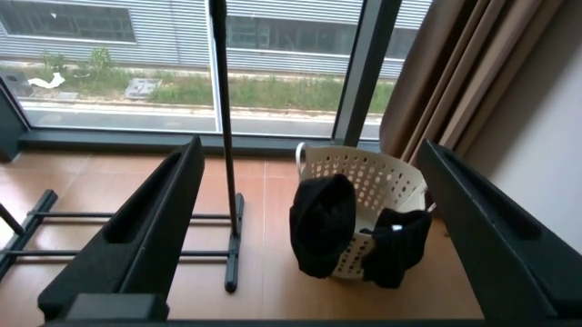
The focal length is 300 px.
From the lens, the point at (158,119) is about 4.7 feet away.
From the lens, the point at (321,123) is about 5.0 feet away.
